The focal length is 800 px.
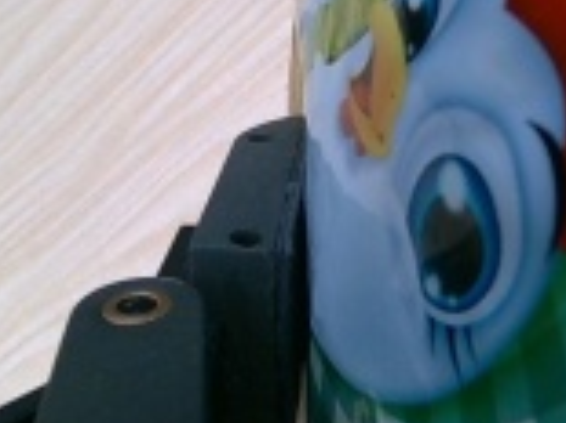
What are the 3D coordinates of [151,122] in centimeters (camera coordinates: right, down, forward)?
(-3.9, -2.7, 24.7)

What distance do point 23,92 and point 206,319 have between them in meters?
0.212

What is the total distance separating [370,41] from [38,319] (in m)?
0.169

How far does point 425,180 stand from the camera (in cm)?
6.8

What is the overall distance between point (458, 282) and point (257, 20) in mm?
203

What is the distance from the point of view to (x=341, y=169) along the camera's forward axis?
0.082 m

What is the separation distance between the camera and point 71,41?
0.923 ft

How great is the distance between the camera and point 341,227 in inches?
3.23

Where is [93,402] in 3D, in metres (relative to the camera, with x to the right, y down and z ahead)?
(-0.015, 0.016, 0.069)

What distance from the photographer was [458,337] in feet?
0.215

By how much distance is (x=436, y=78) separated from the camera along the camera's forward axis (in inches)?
2.63

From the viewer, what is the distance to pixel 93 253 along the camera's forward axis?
0.749ft

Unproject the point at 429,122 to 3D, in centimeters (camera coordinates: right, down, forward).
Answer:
(1.3, -0.8, 6.8)

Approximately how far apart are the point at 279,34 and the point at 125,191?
0.067m

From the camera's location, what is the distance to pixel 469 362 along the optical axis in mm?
64

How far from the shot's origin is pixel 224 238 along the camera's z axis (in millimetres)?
89

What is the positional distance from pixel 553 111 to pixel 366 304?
2.9 centimetres
